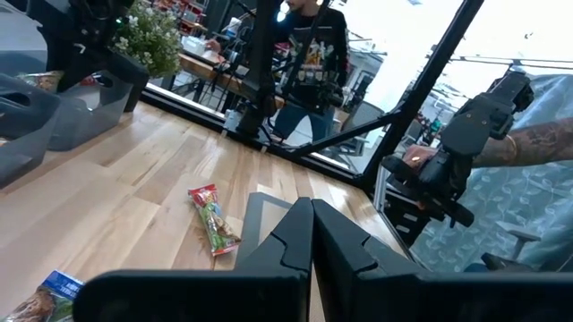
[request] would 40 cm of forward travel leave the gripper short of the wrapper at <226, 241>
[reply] no
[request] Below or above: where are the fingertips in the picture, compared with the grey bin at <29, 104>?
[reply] below
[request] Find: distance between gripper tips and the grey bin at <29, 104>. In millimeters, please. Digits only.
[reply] 393
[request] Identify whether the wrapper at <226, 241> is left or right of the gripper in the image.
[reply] left
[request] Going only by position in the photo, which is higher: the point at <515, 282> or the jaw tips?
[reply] the jaw tips
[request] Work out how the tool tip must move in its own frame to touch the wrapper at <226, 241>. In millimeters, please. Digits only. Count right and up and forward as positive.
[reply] [-88, -154, 203]
